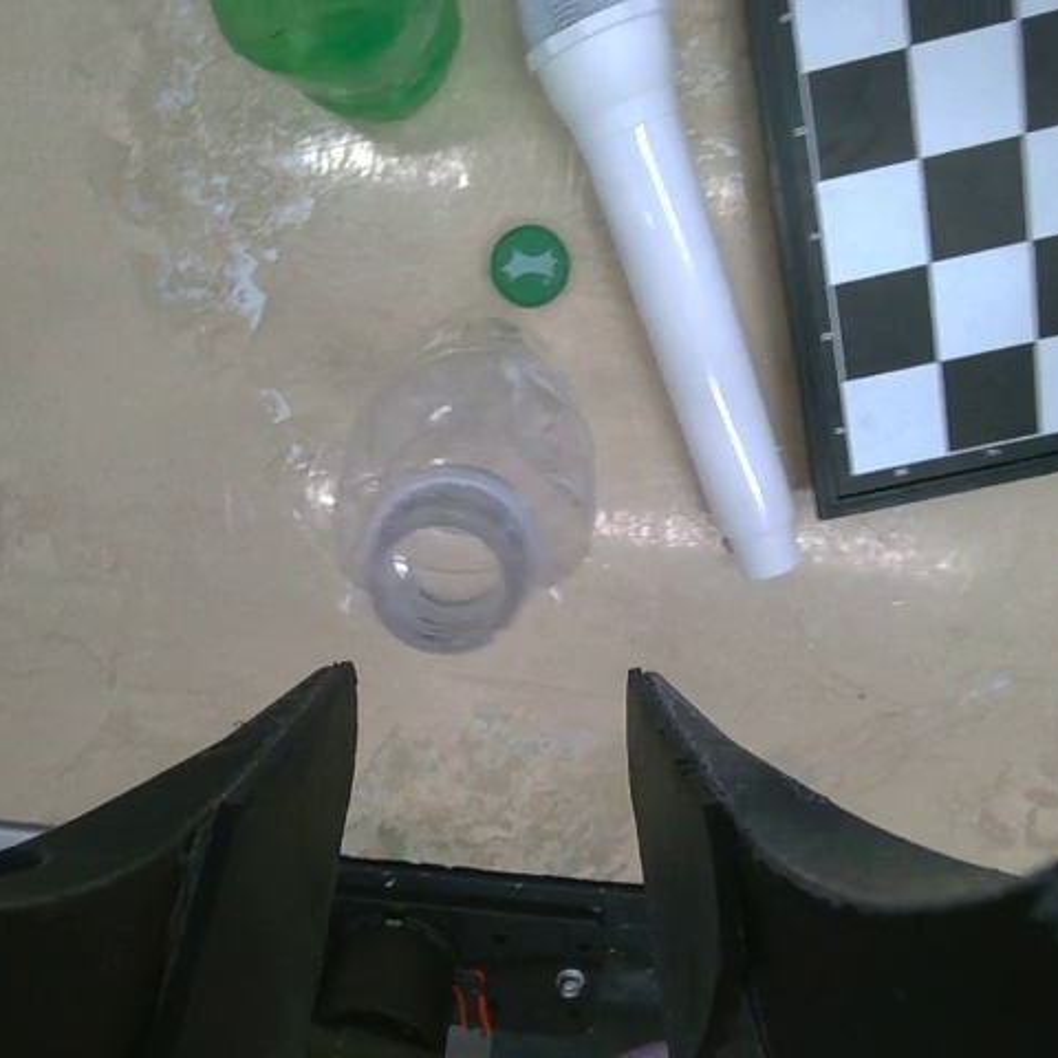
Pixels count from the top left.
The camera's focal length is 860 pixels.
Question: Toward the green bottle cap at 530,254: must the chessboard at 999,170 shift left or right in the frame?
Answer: left

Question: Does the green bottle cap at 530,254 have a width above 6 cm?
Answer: no

